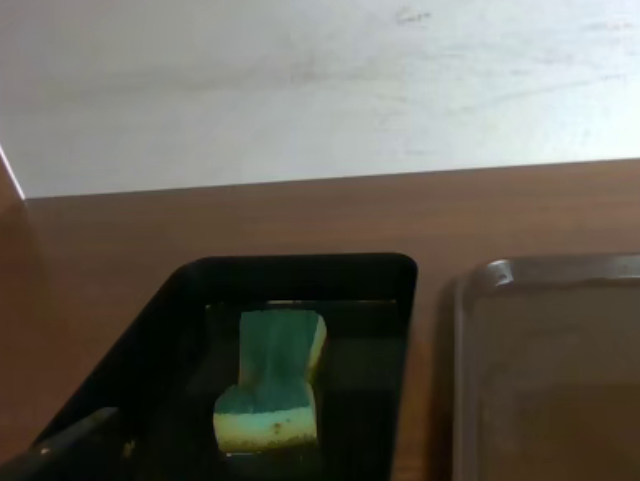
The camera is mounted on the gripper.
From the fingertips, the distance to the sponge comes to twenty-two centimetres.
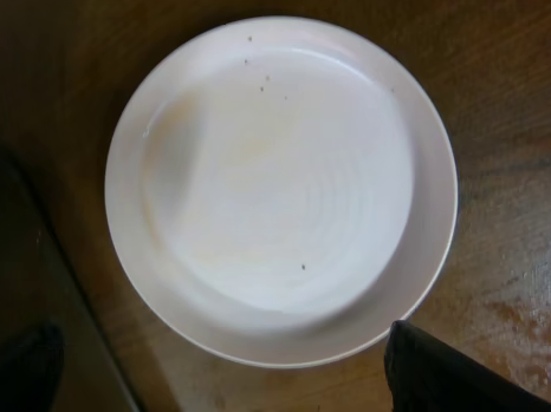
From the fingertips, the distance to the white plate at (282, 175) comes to fifteen centimetres.
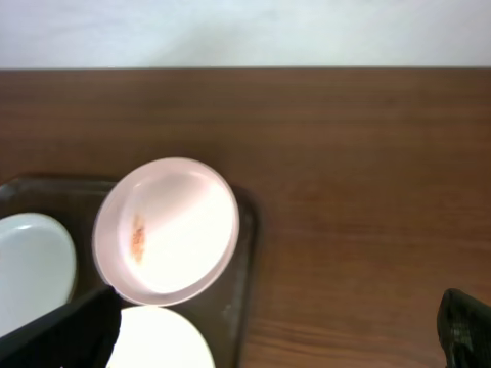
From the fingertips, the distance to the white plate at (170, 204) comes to thirty-eight centimetres.
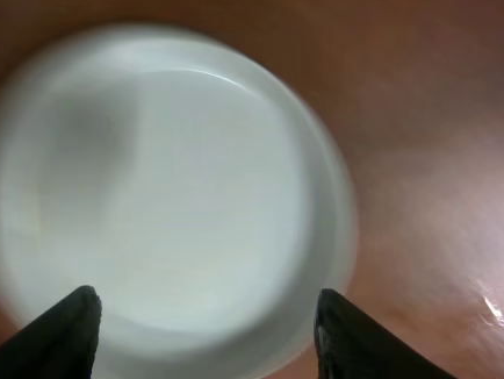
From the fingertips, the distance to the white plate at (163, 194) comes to eleven centimetres.
